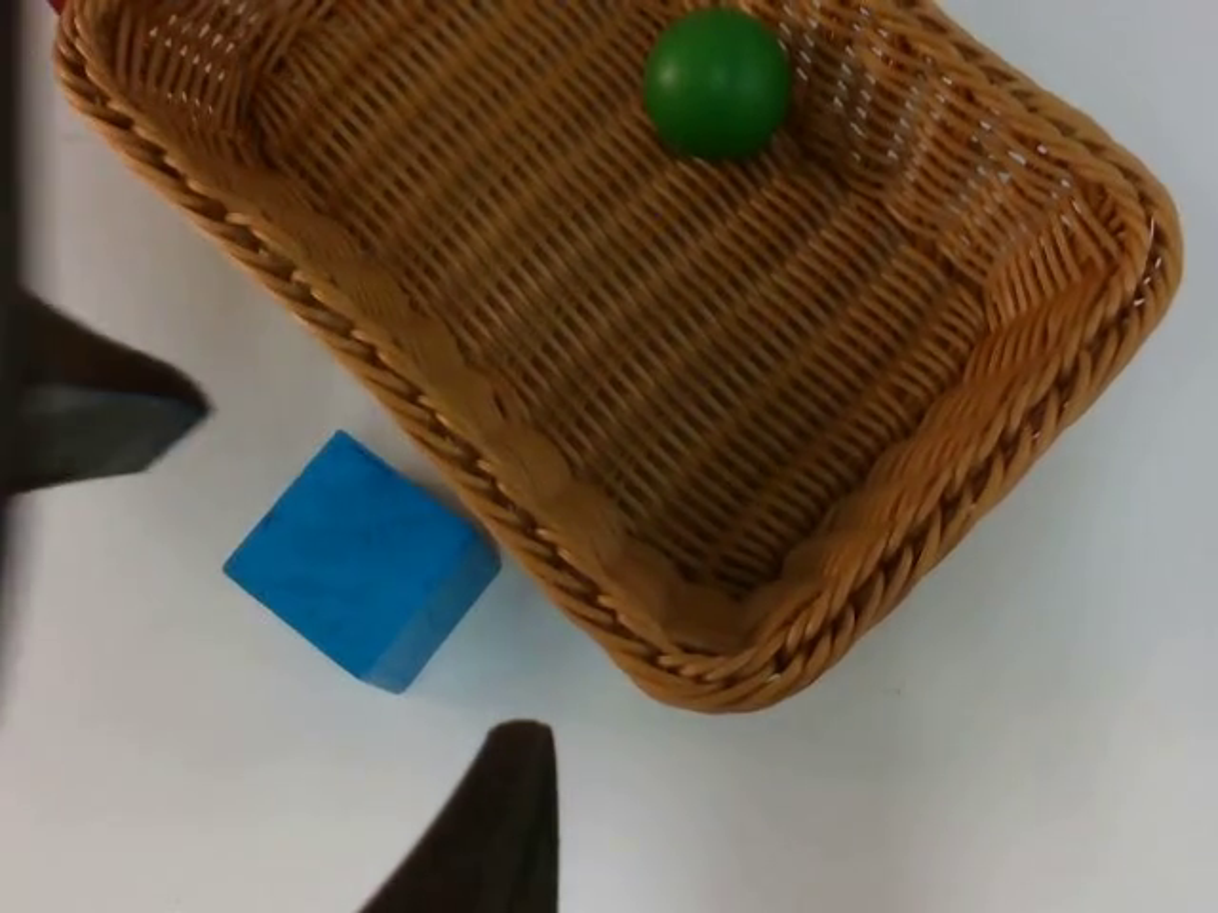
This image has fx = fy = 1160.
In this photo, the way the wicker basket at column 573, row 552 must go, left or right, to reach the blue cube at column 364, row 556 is left.
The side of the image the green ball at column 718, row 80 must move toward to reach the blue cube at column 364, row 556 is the left.
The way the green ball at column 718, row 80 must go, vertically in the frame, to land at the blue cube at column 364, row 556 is down.
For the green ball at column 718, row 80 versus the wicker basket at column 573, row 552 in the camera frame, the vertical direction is up.
